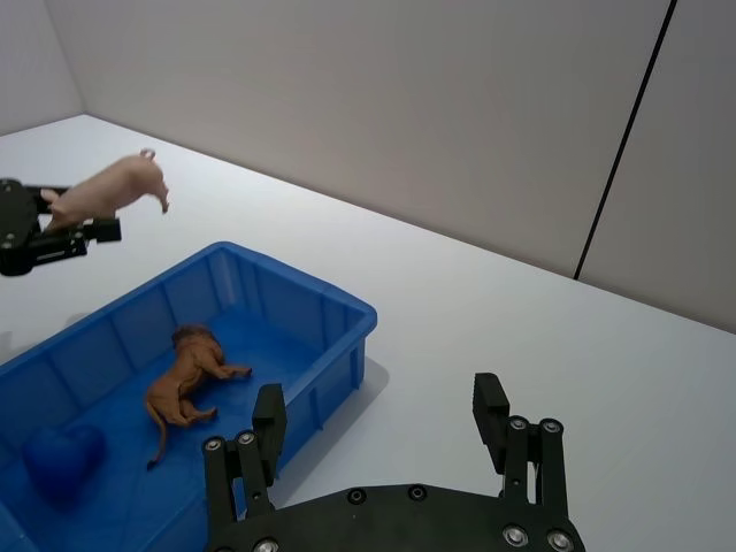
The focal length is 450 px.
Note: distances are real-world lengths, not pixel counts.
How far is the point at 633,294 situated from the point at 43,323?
0.594 m

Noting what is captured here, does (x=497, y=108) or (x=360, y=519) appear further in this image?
(x=497, y=108)

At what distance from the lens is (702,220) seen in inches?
15.56

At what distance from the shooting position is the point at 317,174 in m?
0.638

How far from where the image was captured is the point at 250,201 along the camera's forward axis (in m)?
0.623

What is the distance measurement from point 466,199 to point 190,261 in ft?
1.011

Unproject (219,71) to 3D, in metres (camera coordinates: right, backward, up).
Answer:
(-0.211, -0.646, 0.294)

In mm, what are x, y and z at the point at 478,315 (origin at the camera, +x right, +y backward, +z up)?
(110, -441, -38)

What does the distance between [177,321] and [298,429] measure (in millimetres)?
159

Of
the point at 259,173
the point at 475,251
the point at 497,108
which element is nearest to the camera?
the point at 497,108

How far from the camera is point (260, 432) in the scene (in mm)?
153

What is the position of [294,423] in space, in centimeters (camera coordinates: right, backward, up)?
(-4.7, -30.3, -9.9)

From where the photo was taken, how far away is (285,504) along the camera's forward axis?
296 mm

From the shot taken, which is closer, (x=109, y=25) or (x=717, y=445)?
(x=717, y=445)

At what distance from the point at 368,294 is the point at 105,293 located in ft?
0.911

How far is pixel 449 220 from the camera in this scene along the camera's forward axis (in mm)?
551

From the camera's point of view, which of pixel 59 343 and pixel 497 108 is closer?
pixel 59 343

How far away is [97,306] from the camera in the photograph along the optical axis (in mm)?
460

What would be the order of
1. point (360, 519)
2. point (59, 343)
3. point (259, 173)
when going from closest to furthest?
point (360, 519)
point (59, 343)
point (259, 173)

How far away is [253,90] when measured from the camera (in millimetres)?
627

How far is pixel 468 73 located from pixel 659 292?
290mm

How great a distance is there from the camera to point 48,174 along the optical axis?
2.288 ft

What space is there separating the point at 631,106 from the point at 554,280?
181 millimetres
